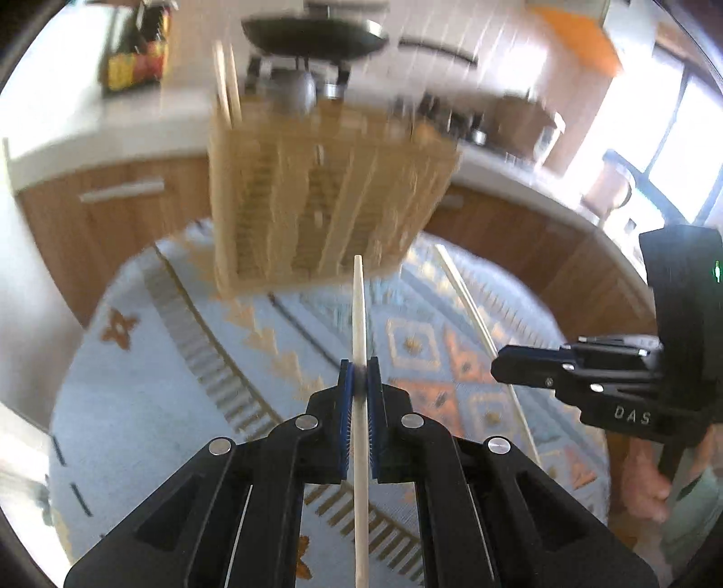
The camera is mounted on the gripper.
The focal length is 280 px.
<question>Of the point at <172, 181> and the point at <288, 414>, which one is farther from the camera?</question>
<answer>Of the point at <288, 414> and the point at <172, 181>, the one with the larger depth is the point at <172, 181>.</answer>
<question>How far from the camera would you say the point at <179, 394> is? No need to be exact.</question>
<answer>From the lens, the point at <179, 394> is about 15 cm away.</answer>
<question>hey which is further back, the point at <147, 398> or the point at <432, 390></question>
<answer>In terms of distance to the camera, between the point at <147, 398> and the point at <432, 390> the larger belongs to the point at <432, 390>.</answer>
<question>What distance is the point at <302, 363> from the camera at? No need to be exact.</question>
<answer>The point at <302, 363> lies at roughly 20 cm from the camera.</answer>
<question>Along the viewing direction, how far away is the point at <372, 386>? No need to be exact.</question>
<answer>Along the camera's viewing axis, the point at <372, 386> is 10 cm out.</answer>
